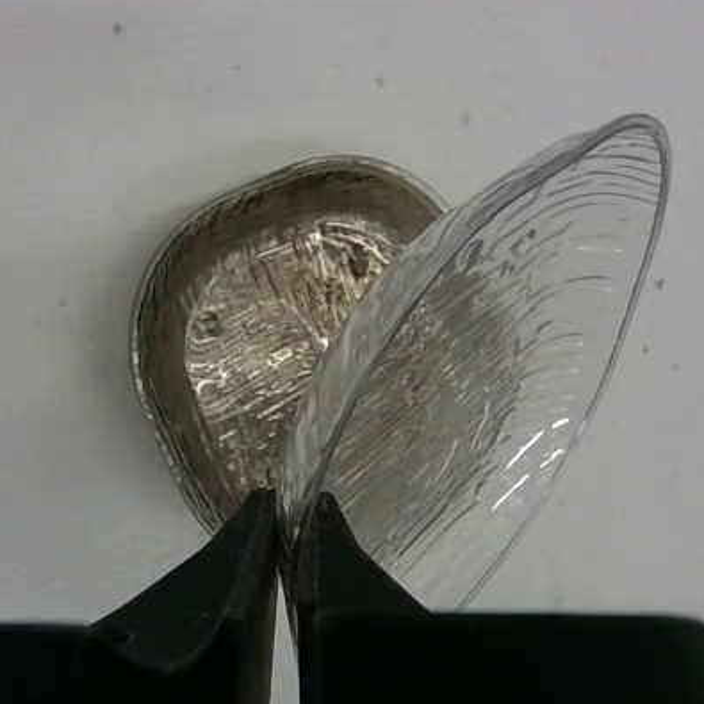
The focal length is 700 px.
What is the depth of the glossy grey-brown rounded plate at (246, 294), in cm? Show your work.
Real span ≈ 12.7 cm
Edge pixels: (164, 451), (346, 156)
Span in the image = √((346 - 164)² + (451 - 156)²) = 347 px
Distance = focal length × real span / span in the image = 700 × 12.7 / 347 = 25.6 cm
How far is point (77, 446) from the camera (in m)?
0.259
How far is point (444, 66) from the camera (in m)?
0.293
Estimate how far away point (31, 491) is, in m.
0.255
